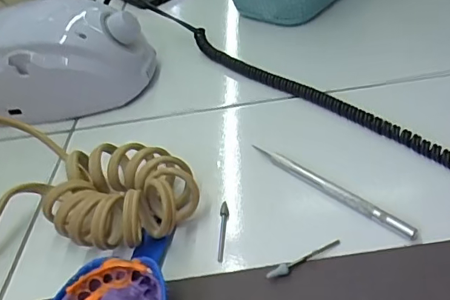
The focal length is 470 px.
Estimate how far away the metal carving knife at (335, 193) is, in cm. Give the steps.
Edges: (252, 146), (418, 236)
True span across the line of sight: about 12.5 cm
Apparent span = sqrt((418 - 252)^2 + (236 - 146)^2) = 189 px
Distance from the camera = focal length * true span / apparent span = 470 * 12.5 / 189 = 31.1 cm
